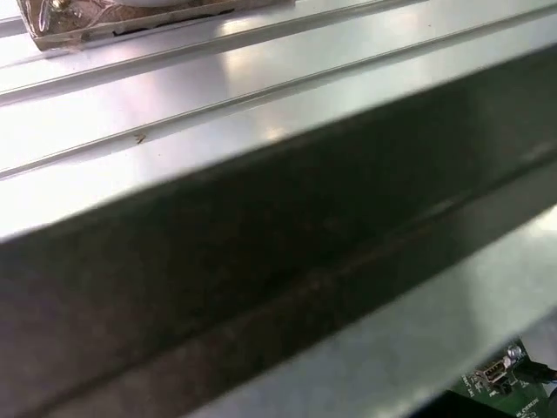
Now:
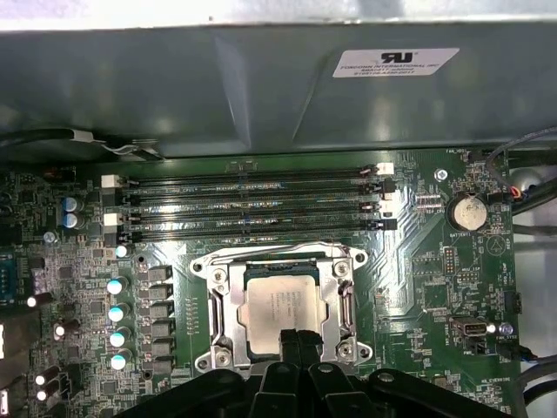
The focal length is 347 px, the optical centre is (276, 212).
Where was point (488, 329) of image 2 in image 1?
[505, 365]
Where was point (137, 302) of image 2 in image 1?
out of view
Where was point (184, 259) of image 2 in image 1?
out of view
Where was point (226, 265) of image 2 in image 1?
out of view
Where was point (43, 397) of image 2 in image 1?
out of view
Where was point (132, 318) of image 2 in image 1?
out of view
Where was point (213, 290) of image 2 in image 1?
out of view
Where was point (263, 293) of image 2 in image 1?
out of view
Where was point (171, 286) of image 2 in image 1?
out of view
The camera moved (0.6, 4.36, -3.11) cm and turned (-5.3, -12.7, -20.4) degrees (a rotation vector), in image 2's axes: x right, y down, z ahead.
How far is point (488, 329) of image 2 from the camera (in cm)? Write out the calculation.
Match in image 1: (505, 365)
Lens distortion: small
Corrected for the turn = (505, 365) rotated by (5.3, 12.7, 20.4) degrees = (541, 442)
Disparity in y = 442 - 329 = 113 px
Pixels from centre = 442 - 212 = 230 px
Depth = (focal length × move down - pixels from centre × move ahead) / disparity = (347 × 4.36 - 230 × (-3.11)) / 113 = (1512.92 - (-715.3)) / 113 = 2228.22 / 113 = 19.7 cm
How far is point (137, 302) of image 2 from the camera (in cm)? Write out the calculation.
Match in image 1: out of view, so can't triangulate
Estimated depth ≈ 19.6 cm
